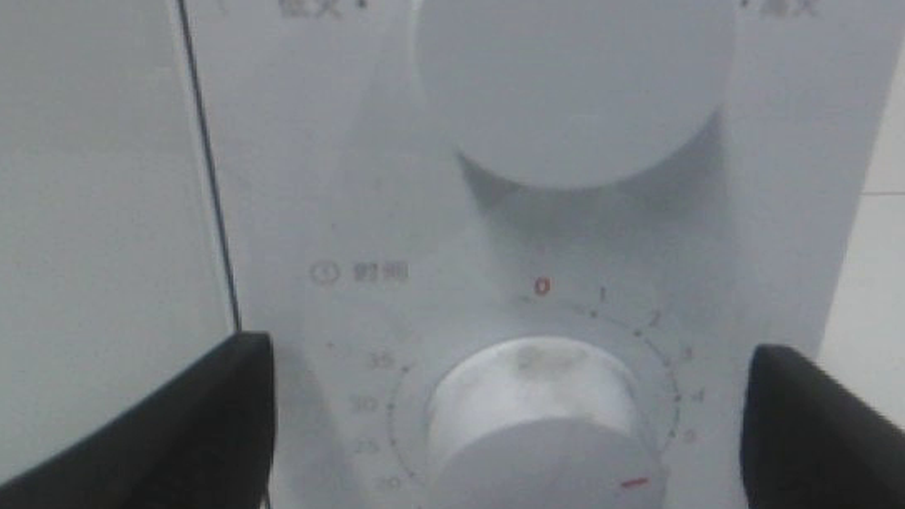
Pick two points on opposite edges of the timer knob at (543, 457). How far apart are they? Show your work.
Physical size ≈ 3.5 cm
Opposite edges: (429, 457), (657, 457)
Apparent size = 657 - 429 = 228 px
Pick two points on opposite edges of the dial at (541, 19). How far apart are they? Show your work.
Physical size ≈ 3.6 cm
Opposite edges: (412, 19), (734, 19)
Apparent size = 734 - 412 = 322 px
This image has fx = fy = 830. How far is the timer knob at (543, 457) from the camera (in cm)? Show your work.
Distance from the camera = focal length * physical size / apparent size = 830 * 3.5 / 228 = 12.7 cm
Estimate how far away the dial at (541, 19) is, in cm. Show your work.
Distance from the camera = focal length * physical size / apparent size = 830 * 3.6 / 322 = 9.3 cm
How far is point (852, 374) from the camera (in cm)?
31.1
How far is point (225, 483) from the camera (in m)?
0.099
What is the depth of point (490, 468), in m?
0.124
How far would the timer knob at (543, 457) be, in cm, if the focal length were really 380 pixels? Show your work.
Distance from the camera = focal length * physical size / apparent size = 380 * 3.5 / 228 = 5.8 cm
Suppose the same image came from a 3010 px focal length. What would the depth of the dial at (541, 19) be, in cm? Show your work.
Distance from the camera = focal length * physical size / apparent size = 3010 * 3.6 / 322 = 33.7 cm
